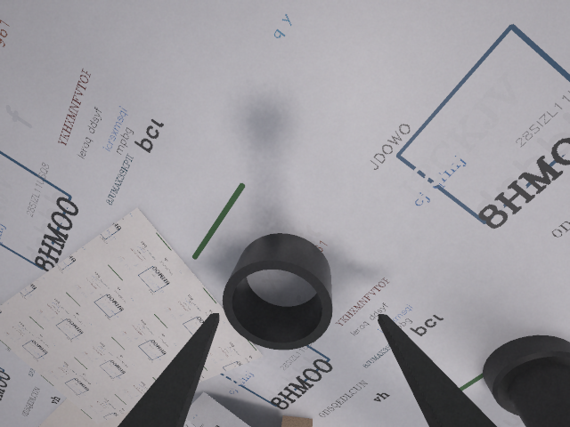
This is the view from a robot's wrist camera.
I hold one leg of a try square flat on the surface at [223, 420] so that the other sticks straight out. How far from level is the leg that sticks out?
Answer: 0 degrees
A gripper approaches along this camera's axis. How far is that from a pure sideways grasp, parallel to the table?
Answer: 67 degrees
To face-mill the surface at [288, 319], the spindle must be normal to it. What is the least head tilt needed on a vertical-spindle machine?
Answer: 90 degrees
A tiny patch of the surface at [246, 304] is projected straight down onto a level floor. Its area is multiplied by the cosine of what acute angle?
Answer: 90 degrees
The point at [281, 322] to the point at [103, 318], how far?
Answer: 8.5 in
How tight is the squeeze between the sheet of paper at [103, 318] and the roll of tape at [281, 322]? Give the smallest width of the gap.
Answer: 1.3 in
